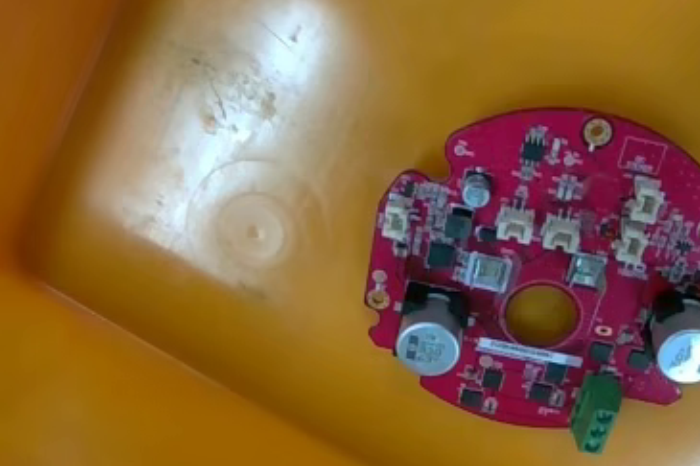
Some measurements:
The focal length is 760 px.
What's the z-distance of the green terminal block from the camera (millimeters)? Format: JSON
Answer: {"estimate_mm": 194}
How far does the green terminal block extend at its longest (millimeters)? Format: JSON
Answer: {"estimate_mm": 21}
